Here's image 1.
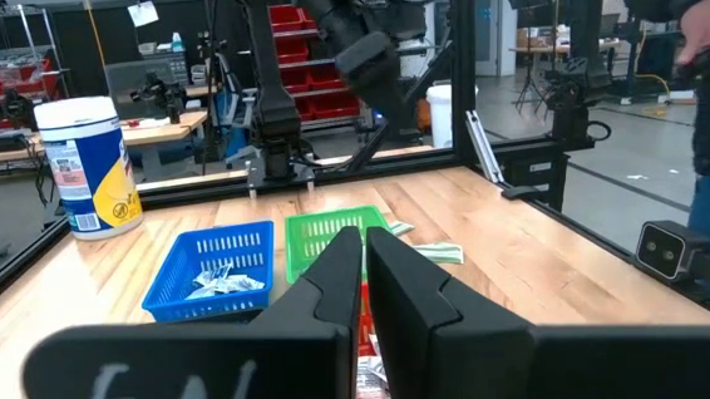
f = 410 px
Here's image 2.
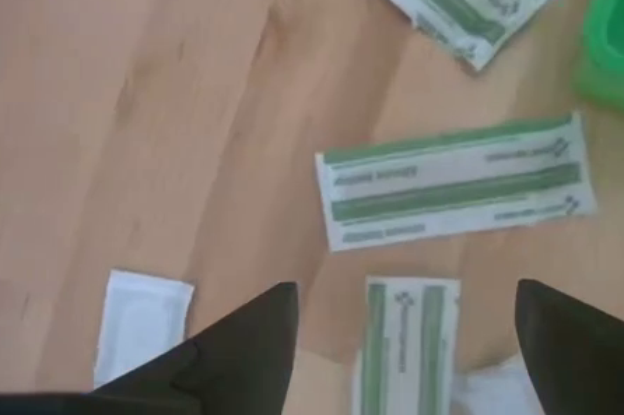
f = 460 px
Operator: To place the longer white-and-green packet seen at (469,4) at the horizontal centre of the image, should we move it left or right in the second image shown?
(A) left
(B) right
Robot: A
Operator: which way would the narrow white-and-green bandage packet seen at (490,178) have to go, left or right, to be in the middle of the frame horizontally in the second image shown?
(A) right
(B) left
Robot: B
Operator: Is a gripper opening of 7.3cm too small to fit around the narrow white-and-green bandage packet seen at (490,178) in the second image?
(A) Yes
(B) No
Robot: B
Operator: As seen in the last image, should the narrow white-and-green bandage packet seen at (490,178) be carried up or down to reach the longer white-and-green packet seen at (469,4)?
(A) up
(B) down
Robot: A
